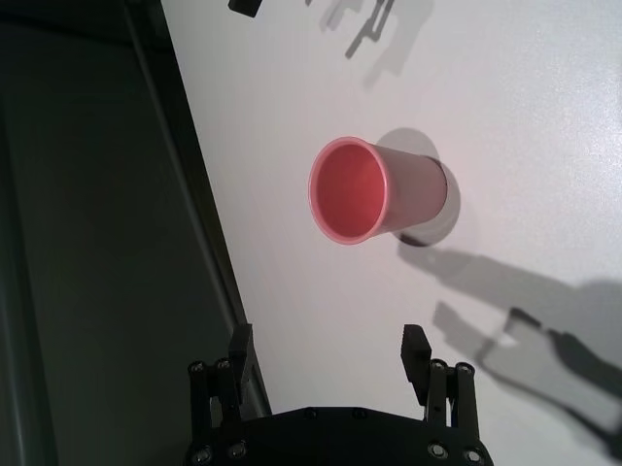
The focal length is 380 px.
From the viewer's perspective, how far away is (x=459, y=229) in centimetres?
27.0

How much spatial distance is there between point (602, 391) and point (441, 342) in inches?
3.88

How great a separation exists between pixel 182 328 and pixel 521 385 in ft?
2.589

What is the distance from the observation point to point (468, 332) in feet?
0.886

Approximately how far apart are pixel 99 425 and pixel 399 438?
2.640 feet

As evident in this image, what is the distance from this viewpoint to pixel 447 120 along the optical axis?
0.885ft

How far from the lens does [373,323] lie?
0.336m

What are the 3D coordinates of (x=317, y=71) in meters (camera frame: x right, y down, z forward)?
(0.009, -0.155, 0.364)

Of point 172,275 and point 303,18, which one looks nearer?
point 303,18

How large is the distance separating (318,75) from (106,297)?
716 mm

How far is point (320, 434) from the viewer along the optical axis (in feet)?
0.339

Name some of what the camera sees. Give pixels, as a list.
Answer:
- cup (378, 189)

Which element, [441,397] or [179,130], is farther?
[179,130]

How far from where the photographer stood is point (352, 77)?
0.333m

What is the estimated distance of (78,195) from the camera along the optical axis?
91.6 cm

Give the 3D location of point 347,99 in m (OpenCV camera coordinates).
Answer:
(0.035, -0.118, 0.338)

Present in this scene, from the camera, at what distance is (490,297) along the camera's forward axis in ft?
0.842

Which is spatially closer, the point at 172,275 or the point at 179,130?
the point at 172,275
